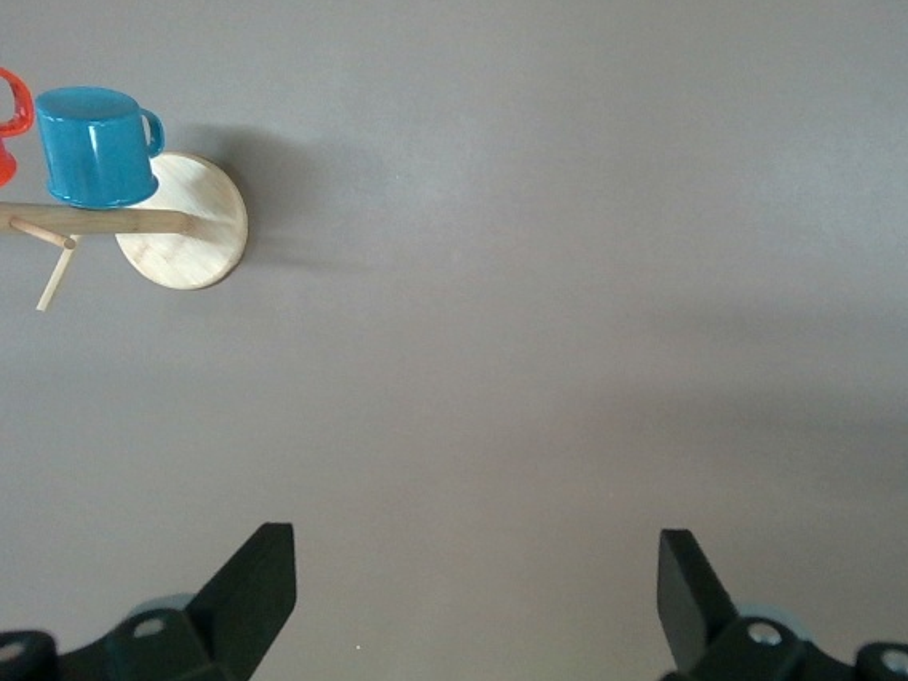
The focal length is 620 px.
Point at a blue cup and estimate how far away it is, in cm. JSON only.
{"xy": [98, 151], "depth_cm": 44.5}
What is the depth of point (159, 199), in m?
0.589
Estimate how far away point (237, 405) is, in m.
0.632
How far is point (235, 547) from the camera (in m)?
0.659
